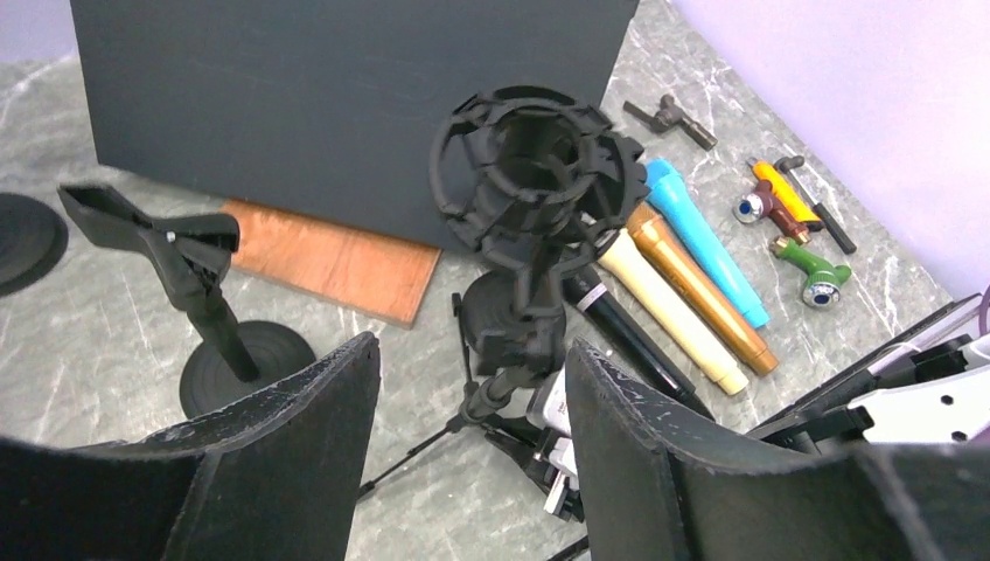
Across the image, toward the wooden board at (358,268), which way does the shock-mount stand at (558,172) need to go? Left or right? left
Quick one: is the shock-mount stand at (558,172) closer to the lens than the wooden board at (358,268), or farther? closer
quick one: in the image, would the shock-mount stand at (558,172) go down or up to get to the wooden board at (358,268)? down
